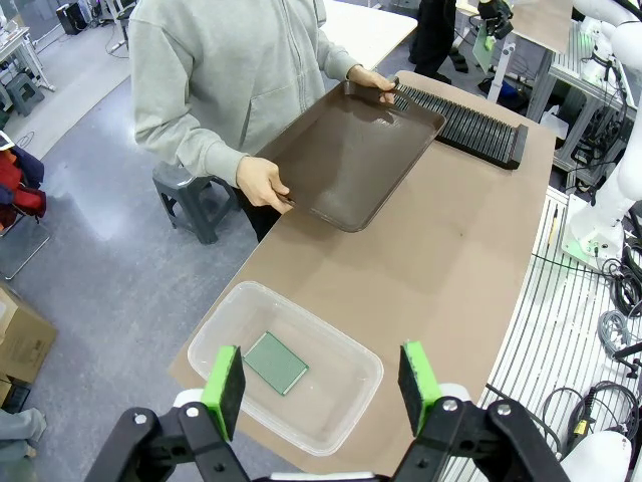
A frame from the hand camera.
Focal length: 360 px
<question>Looking at this photo, what's the depth of the point at <448, 322>? Roughly is fine.</question>
<answer>0.7 metres</answer>
<question>What's the range from the camera to the point at <121, 207>? Roughly is fine.</question>
<answer>2.1 metres</answer>
<question>What's the distance to the point at <172, 294> from the camera position? Roughly is fine.</question>
<answer>1.8 metres</answer>
<question>Tell me how far into the scene the point at <393, 147> sits, measured from the camera. Roughly is fine.</question>
<answer>0.8 metres</answer>
